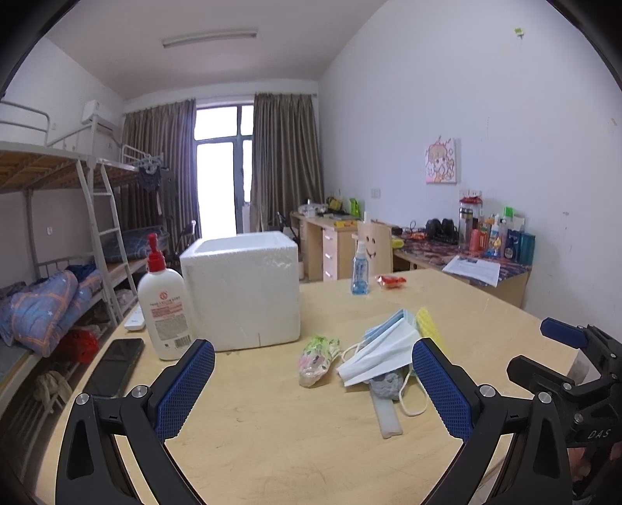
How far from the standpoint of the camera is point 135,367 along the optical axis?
287 millimetres

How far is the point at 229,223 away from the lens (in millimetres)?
3689

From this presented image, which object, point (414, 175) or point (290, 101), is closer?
point (414, 175)

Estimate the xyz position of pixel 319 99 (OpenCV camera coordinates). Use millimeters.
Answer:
(126, -2847, 3241)

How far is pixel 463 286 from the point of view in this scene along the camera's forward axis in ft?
1.95

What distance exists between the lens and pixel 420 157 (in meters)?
1.51

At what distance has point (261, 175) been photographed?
340.3 centimetres

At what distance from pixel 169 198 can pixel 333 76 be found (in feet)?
9.85

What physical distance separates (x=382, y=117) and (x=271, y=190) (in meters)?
2.11

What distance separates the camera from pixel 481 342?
1.129 feet

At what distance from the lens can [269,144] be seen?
3.31 meters

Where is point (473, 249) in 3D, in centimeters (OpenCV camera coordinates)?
(82.4, -10.7, 101.9)

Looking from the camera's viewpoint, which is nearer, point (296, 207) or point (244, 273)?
point (244, 273)

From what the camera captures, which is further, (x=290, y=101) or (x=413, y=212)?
(x=290, y=101)

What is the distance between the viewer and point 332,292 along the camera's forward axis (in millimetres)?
594

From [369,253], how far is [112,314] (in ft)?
6.62

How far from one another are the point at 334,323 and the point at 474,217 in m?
1.08

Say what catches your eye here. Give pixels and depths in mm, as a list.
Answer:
- face masks [379, 350]: 291 mm
- counter [272, 447]: 195 mm
- grey cloth [385, 387]: 249 mm
